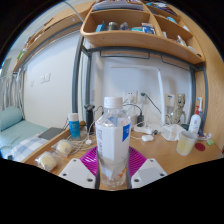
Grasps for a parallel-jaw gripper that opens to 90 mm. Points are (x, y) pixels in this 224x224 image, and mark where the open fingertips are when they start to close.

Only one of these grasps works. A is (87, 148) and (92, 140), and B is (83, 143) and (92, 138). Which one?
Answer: A

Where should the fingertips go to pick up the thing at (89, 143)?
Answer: [[83, 146], [93, 141]]

